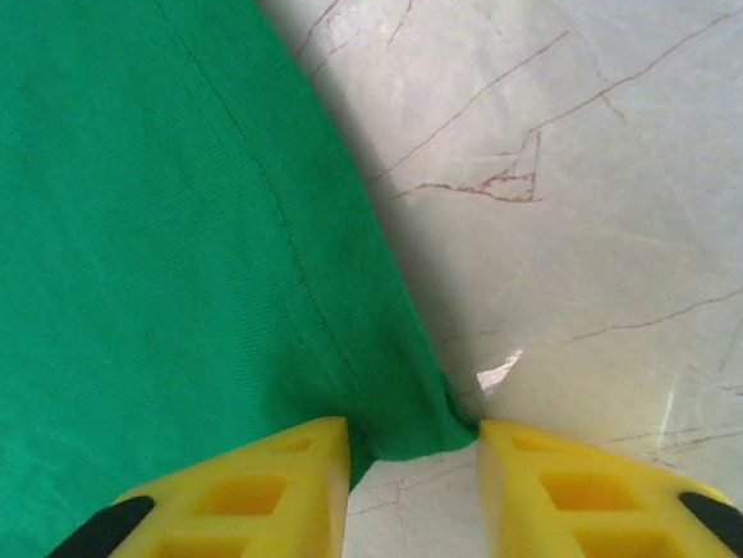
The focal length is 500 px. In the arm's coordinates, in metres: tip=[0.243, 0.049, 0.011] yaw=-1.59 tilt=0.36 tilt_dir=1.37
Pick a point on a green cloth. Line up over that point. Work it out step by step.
Green cloth: pixel (202, 296)
Going straight down, the gripper lands at: (411, 442)
Error right in the picture ≈ -0.041 m
Error up in the picture ≈ 0.024 m
Picture right, in the arm's axes = (cos(yaw), sin(yaw)) = (cos(-1.59), sin(-1.59)) = (-0.019, -1.000)
Picture up, in the arm's axes = (-sin(yaw), cos(yaw)) = (1.000, -0.019)
Move = error right × picture right + error up × picture up = -0.041 × (-0.019, -1.000) + 0.024 × (1.000, -0.019) = (0.025, 0.041) m
Goal = tip + move = (0.243, 0.049) + (0.025, 0.041) = (0.268, 0.090) m
Length of the move = √(0.025² + 0.041²) = 0.048 m
Lined up already (within 0.02 m)? 0.048 ≥ 0.02, so no
